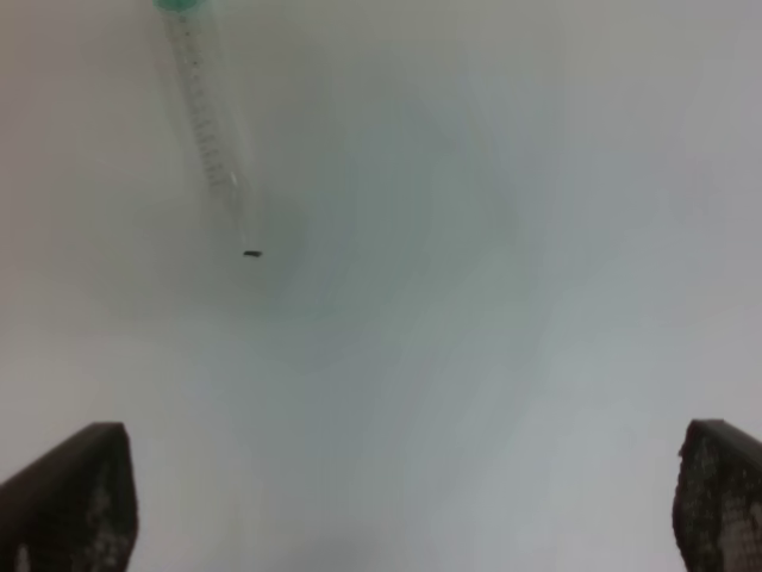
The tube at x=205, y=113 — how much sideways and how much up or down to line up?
The offset is 3.0 inches to the left and 0.7 inches up.
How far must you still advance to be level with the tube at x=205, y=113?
9.3 inches forward.
